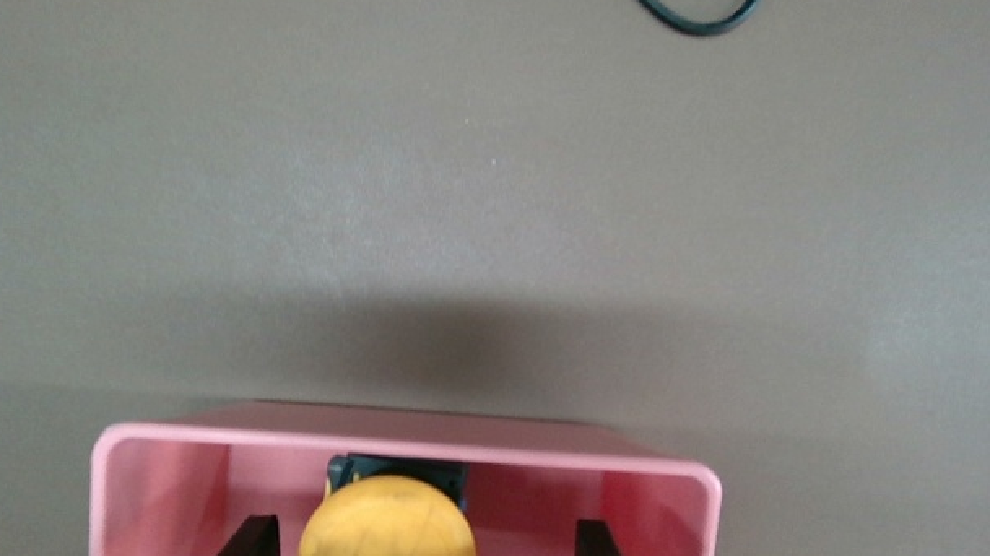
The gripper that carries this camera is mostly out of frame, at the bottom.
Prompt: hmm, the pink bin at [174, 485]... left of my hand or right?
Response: left

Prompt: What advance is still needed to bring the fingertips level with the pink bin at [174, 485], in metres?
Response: 0.011 metres

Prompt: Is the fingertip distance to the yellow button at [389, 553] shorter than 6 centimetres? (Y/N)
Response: Y

